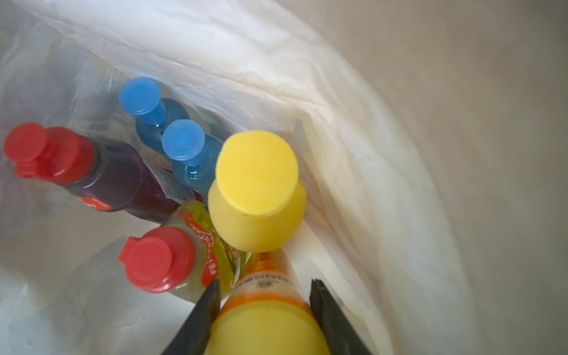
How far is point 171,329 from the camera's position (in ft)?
0.78

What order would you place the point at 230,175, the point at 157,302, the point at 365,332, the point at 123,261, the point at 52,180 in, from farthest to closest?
the point at 157,302 → the point at 365,332 → the point at 52,180 → the point at 123,261 → the point at 230,175

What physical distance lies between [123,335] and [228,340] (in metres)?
0.25

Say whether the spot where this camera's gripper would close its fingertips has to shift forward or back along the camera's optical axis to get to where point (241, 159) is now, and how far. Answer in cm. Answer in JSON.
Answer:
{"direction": "back", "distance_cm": 2.3}

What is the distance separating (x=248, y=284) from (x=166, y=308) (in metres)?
0.23

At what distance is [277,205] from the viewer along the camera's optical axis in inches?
2.73

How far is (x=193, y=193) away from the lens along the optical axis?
20.9 centimetres

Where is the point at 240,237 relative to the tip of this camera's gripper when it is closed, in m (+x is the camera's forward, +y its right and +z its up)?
(0.013, -0.018, 0.020)

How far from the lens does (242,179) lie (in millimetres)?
70

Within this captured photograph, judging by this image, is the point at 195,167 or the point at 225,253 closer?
the point at 225,253

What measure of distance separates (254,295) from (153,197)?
0.14 meters

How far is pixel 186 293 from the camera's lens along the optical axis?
0.400ft

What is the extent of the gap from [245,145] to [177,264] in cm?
7.0

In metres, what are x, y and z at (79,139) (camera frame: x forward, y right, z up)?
(0.120, -0.116, 0.022)

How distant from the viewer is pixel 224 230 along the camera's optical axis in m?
0.11

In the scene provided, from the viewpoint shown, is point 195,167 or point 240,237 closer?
point 240,237

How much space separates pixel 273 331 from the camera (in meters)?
0.07

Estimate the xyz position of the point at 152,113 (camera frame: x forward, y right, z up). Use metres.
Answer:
(0.163, -0.097, 0.049)

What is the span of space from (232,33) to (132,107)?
0.13 m

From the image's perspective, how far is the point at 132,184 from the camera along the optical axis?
153 mm

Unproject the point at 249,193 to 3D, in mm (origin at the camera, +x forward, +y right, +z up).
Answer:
(69, -8, -5)

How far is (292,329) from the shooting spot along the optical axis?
6.6cm

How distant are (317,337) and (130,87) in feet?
0.64

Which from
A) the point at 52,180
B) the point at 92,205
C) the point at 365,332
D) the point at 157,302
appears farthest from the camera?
the point at 157,302

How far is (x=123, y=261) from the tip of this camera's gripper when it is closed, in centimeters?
7.3

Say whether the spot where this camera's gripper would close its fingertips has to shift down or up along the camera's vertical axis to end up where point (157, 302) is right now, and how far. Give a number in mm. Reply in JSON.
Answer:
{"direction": "down", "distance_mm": 94}

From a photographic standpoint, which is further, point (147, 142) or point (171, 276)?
point (147, 142)
